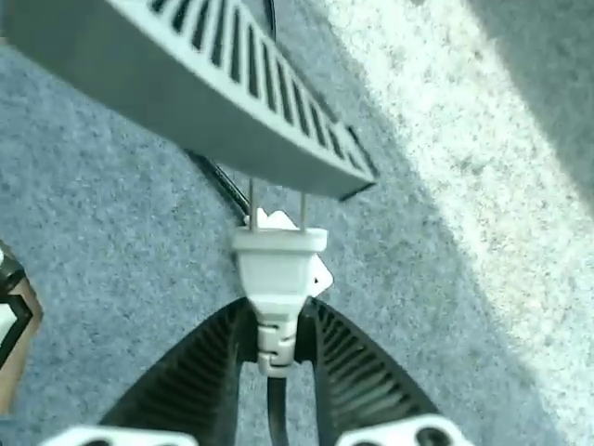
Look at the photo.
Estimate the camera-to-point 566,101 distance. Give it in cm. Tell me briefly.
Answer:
The camera is 26.5 centimetres from point 566,101.
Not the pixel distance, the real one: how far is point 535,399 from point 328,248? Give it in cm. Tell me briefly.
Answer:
Roughly 15.5 centimetres.
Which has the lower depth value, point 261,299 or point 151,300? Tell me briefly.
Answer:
Point 261,299 is the nearer one.
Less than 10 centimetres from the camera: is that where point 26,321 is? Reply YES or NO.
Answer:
NO
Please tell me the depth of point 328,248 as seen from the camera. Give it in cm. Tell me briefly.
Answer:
Close to 23.9 centimetres.
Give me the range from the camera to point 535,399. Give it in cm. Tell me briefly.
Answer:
Maybe 25.1 centimetres.
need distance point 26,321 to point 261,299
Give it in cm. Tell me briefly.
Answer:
Roughly 17.0 centimetres in a straight line.
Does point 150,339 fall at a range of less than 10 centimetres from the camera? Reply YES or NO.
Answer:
NO
